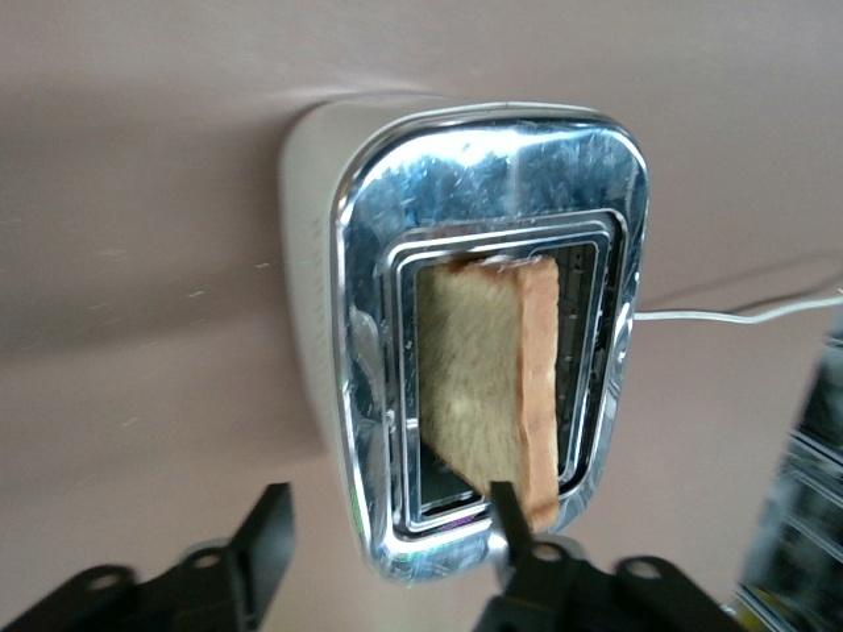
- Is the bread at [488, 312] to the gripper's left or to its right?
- Right.
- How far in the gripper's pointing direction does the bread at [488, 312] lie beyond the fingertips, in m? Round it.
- ~0.03 meters.
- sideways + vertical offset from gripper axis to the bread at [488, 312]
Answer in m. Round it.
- Right 0.03 meters; up 0.06 meters.
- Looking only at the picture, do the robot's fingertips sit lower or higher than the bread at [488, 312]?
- Lower.
